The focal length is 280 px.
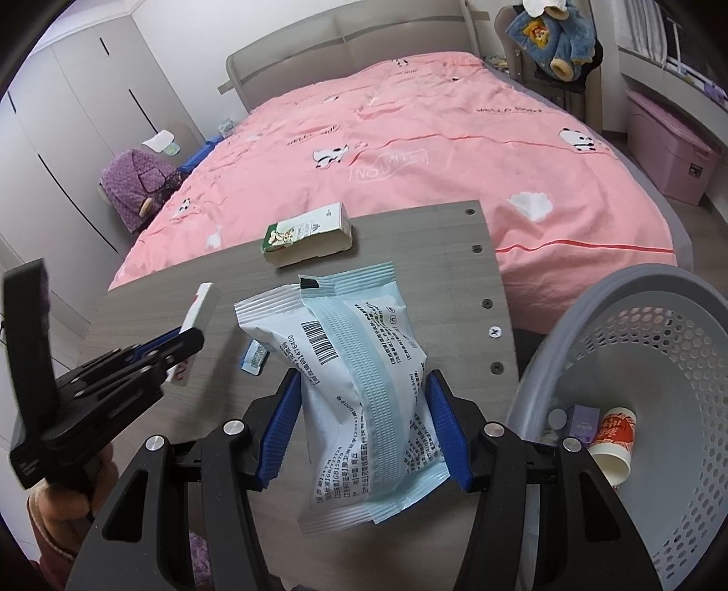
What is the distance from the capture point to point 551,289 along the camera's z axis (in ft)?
0.979

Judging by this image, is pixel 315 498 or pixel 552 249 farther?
pixel 552 249

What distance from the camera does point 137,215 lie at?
1154mm

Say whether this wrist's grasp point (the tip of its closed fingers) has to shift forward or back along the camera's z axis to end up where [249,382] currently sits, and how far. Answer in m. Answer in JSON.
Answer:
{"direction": "forward", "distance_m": 0.072}

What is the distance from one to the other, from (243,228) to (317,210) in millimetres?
282

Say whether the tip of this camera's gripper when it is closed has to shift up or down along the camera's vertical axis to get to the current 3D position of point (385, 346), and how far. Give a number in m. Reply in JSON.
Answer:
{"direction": "up", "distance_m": 0.021}

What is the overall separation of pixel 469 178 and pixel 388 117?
367mm

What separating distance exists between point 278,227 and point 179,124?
92.49 inches

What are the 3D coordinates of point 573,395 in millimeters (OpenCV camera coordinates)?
(243, 107, 247)

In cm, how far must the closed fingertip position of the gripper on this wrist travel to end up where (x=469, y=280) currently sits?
11.1

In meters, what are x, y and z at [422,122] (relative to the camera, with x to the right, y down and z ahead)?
(0.112, -0.354, 0.449)

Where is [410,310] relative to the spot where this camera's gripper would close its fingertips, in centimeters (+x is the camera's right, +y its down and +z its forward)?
(3.1, -3.2, 6.4)

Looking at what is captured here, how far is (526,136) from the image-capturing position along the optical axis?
411 millimetres

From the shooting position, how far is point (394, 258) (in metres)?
0.224

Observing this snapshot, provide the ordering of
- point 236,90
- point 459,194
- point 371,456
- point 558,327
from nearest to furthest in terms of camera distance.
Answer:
point 371,456, point 558,327, point 459,194, point 236,90

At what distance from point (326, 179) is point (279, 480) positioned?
478mm

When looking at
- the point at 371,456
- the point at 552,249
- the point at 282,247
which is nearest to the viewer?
the point at 371,456

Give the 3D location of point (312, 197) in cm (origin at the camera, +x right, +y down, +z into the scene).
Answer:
(-9.1, -18.9, 46.1)

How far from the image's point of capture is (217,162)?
951 millimetres

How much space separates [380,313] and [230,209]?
0.562 m

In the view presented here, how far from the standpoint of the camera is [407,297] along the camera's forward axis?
0.200 meters

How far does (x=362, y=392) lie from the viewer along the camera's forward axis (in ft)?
0.295

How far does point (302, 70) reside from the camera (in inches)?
58.48

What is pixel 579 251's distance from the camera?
273 mm

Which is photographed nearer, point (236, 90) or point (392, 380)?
point (392, 380)

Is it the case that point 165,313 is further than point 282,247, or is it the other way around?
point 165,313

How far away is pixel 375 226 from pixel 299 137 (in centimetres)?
68.0
